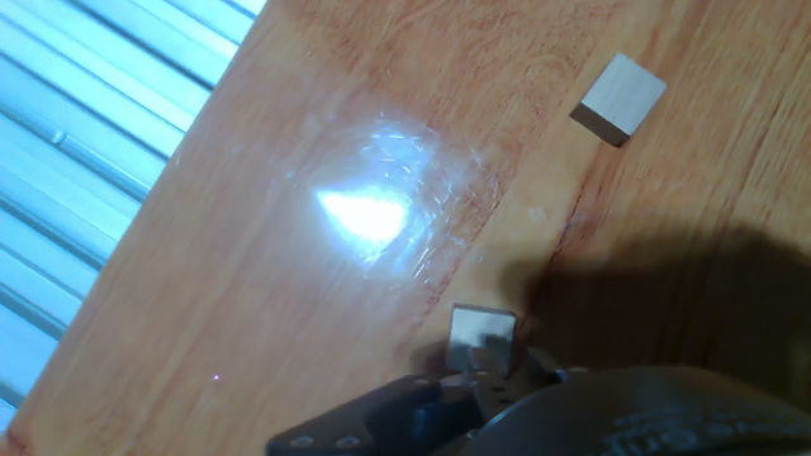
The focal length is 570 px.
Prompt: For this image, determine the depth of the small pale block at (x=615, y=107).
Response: 27.7 centimeters

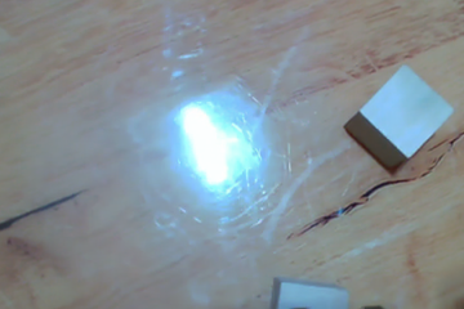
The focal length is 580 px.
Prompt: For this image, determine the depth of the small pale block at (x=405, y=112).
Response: 25.2 centimeters

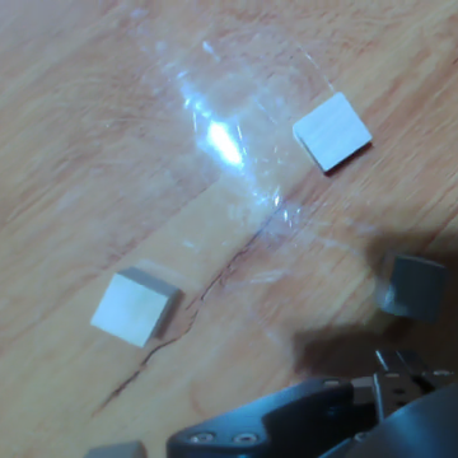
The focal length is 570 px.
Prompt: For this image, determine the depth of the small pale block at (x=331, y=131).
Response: 29.1 centimeters

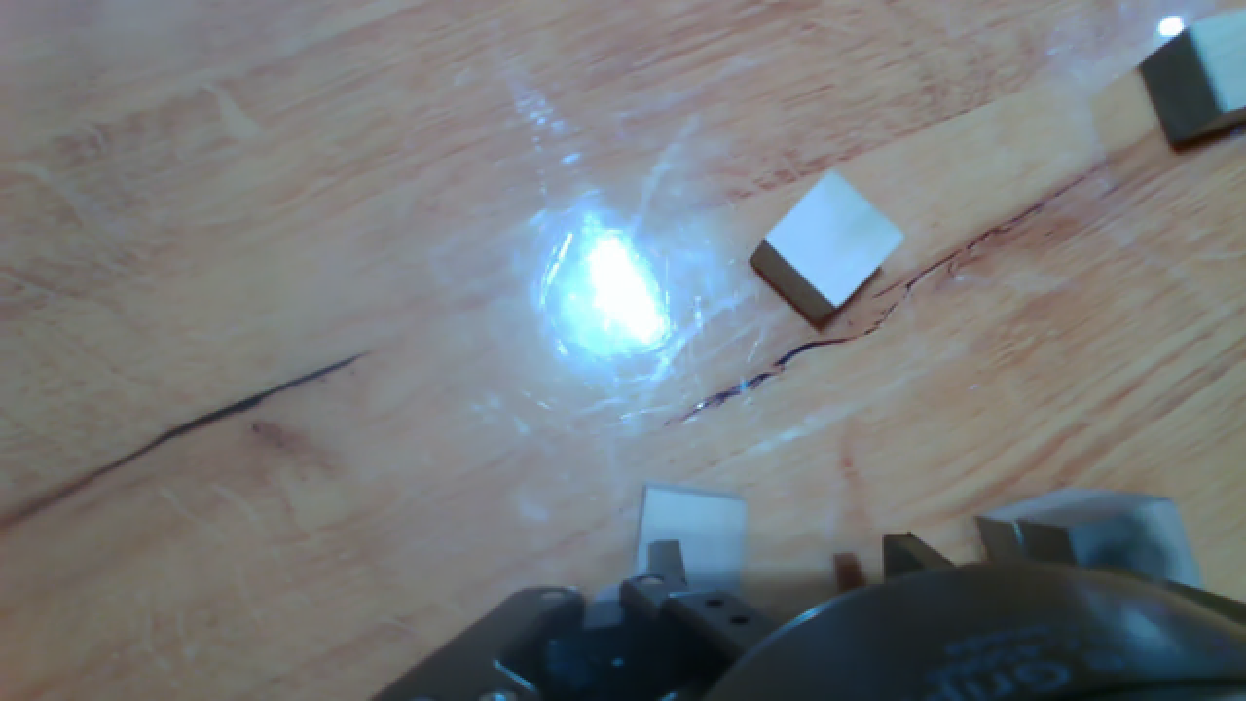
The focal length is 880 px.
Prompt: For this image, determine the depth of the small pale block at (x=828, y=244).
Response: 25.8 centimeters

